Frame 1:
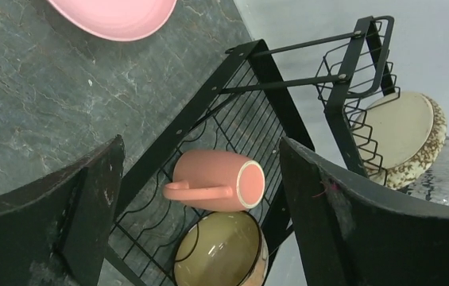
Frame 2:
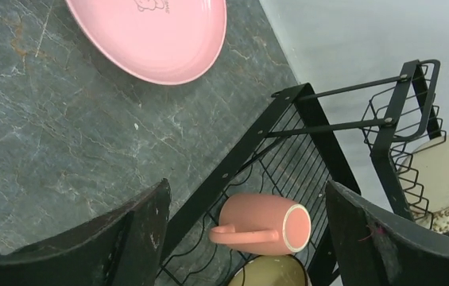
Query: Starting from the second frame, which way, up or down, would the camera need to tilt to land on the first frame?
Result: down
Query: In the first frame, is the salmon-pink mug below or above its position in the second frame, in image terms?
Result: above
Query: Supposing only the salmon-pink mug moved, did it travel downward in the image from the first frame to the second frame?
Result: yes
